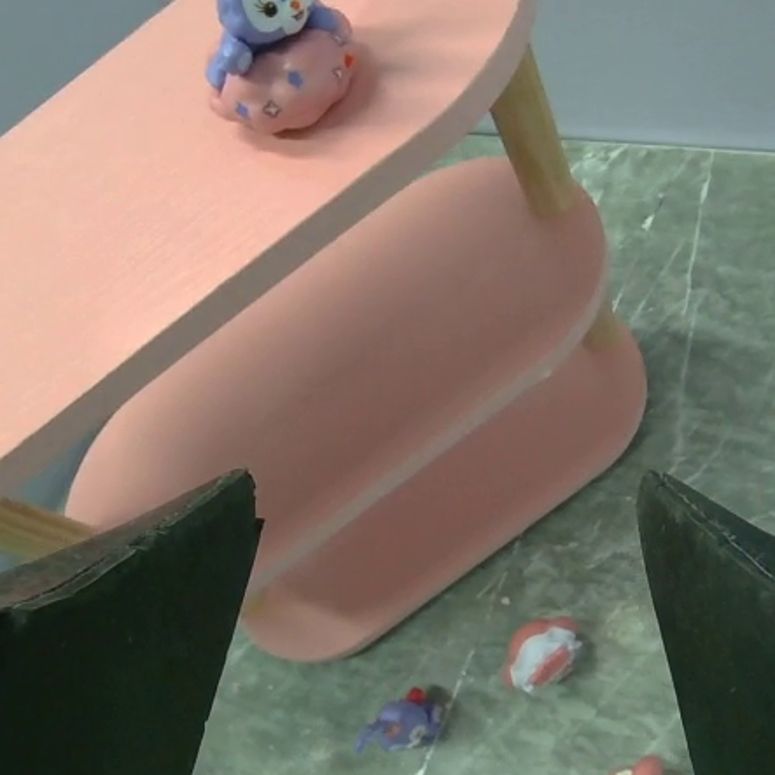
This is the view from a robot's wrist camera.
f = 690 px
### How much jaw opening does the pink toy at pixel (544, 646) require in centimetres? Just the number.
4.5

